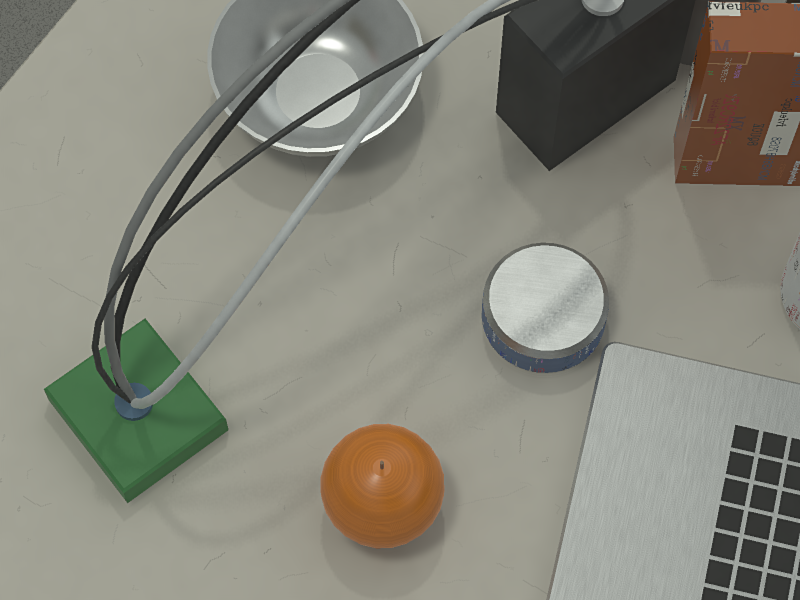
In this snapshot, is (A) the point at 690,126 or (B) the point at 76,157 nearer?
(A) the point at 690,126

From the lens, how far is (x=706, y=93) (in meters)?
1.334

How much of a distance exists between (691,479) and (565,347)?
0.393 feet

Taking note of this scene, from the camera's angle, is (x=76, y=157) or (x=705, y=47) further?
(x=76, y=157)

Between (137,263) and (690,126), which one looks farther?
(690,126)

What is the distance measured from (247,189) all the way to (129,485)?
0.782 ft

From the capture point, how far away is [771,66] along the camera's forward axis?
130.0 cm

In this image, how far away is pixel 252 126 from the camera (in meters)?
1.445

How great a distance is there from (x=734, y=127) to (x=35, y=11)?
4.234ft

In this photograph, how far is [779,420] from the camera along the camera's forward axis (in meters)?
1.372

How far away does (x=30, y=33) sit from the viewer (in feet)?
8.035

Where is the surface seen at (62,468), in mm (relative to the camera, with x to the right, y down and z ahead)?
(-225, 112, 1372)

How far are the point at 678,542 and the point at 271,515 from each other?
26.7 centimetres

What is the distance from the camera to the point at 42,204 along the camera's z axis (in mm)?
1449

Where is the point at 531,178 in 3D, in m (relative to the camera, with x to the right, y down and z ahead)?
(0.093, -0.086, 1.457)

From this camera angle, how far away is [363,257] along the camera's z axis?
1433mm

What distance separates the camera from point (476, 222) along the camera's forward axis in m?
1.443
